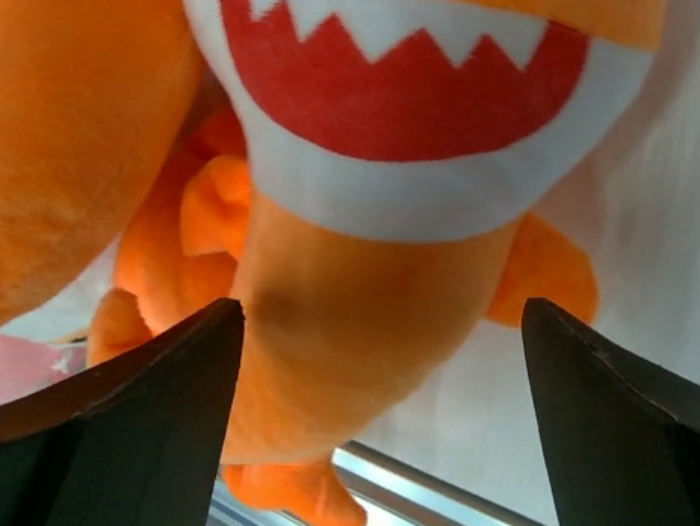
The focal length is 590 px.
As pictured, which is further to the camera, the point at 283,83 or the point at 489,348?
the point at 489,348

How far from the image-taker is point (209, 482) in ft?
0.414

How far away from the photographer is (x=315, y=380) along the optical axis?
150 millimetres

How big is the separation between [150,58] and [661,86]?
5.59 inches

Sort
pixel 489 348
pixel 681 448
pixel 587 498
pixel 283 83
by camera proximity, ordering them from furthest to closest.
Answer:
pixel 489 348
pixel 283 83
pixel 587 498
pixel 681 448

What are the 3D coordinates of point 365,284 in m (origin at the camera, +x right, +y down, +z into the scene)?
(0.004, 0.005, 0.139)

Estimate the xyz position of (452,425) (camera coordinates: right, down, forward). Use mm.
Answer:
(40, 62, 227)

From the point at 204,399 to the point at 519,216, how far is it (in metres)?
0.081

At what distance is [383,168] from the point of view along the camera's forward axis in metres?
0.123

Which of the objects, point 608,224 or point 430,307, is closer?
point 430,307

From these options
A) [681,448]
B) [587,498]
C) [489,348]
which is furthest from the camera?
[489,348]

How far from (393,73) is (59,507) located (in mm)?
89

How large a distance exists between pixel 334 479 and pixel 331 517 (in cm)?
1.2

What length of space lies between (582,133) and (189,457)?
0.104 m

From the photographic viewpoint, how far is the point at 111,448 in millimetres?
82

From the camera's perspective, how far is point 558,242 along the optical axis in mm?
167

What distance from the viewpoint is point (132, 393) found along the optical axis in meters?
0.089

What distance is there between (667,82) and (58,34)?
16.4cm

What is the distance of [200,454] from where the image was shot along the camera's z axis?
0.119m

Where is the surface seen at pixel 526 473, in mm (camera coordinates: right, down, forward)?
(64, 76, 213)

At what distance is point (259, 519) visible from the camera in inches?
11.77

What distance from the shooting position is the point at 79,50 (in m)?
0.146

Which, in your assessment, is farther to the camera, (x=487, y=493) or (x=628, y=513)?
(x=487, y=493)
